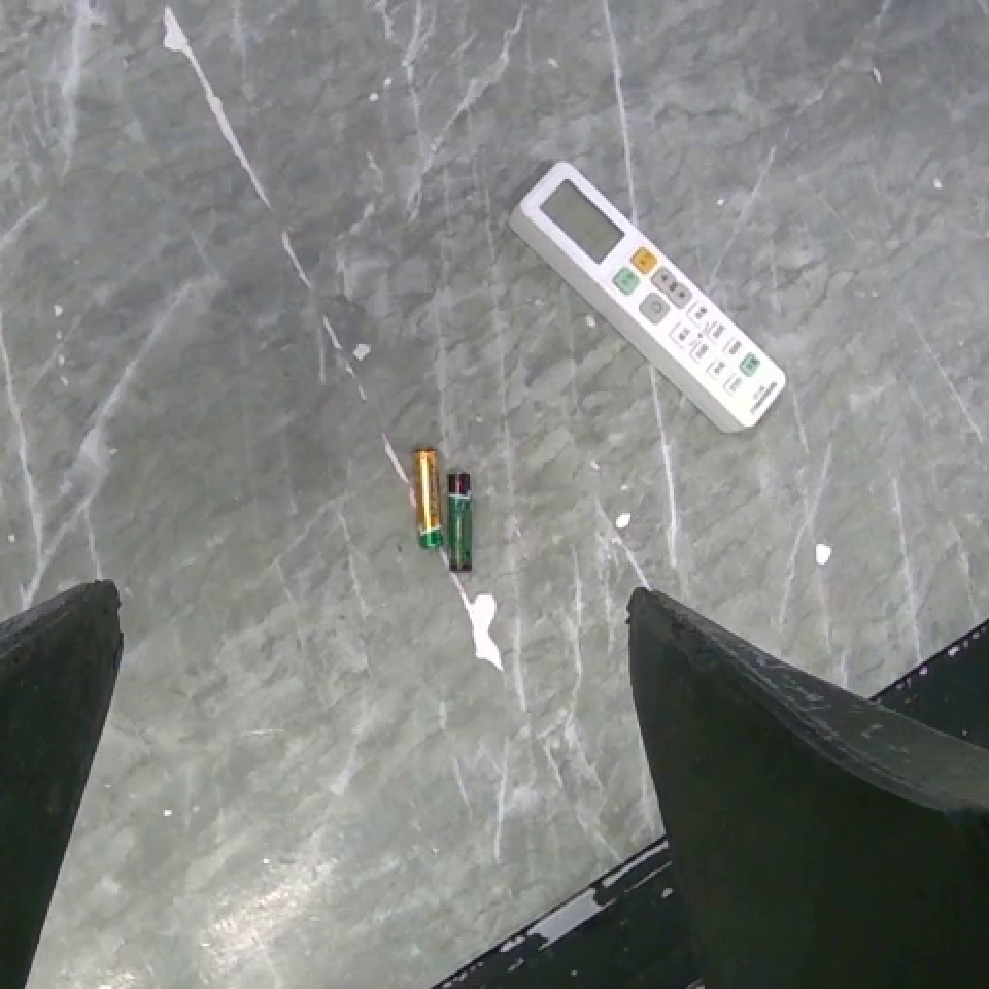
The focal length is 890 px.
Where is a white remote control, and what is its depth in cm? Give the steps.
Position in the image: (569, 221)
Edge pixels: (534, 189), (764, 411)
Size in pixels = sqrt((764 - 534)^2 + (411 - 189)^2) = 320 px
Physical size ≈ 14.7 cm
Depth = focal length * physical size / size in pixels = 890 * 14.7 / 320 = 40.9 cm
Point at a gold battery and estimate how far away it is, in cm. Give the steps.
Position in the image: (429, 474)
Edge pixels: (426, 447), (429, 548)
Size in pixels = sqrt((429 - 426)^2 + (548 - 447)^2) = 101 px
Physical size ≈ 4.4 cm
Depth = focal length * physical size / size in pixels = 890 * 4.4 / 101 = 38.8 cm
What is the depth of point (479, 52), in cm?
42.5
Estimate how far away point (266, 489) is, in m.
0.378
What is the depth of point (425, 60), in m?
0.418
